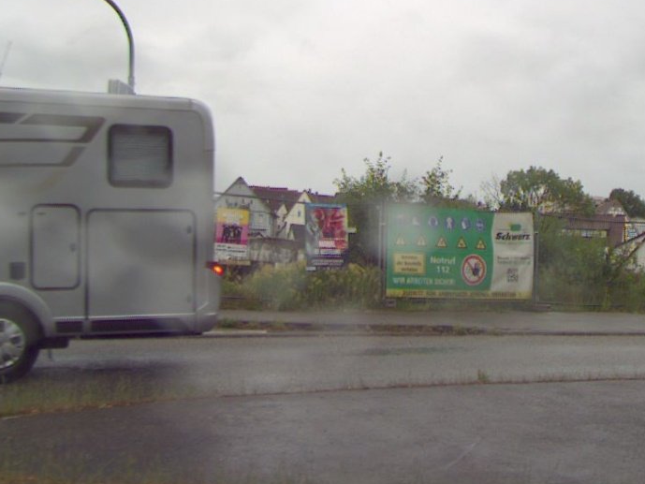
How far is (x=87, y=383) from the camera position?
7125 millimetres

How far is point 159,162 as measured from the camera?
29.5 ft

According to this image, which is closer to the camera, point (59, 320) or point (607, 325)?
point (59, 320)

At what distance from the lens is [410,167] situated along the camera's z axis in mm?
19642

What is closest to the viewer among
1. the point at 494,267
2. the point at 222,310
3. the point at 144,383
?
the point at 144,383

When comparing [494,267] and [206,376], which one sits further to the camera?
[494,267]

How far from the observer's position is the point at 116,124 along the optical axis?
8809mm

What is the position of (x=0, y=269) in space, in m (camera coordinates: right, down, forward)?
(-2.91, 0.24, 8.56)

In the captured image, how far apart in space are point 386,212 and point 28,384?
37.1ft

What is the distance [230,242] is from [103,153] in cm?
147

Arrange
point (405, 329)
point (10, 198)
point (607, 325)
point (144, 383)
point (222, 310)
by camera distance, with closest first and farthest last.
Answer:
point (144, 383) → point (10, 198) → point (222, 310) → point (405, 329) → point (607, 325)

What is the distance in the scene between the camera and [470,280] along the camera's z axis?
60.0 ft

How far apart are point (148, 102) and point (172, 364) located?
95.7 inches

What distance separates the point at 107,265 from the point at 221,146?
155cm

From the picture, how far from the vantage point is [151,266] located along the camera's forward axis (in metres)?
9.00

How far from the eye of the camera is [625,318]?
14.5m

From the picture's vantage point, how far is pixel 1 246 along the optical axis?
855cm

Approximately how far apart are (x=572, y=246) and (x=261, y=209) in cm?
1605

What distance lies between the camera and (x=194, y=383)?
7.38 m

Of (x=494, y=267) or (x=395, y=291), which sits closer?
(x=395, y=291)

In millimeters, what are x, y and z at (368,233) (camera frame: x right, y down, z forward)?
(967, -174, 19204)

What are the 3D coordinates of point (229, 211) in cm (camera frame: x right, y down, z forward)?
(-91, -29, 922)

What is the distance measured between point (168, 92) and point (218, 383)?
117 inches
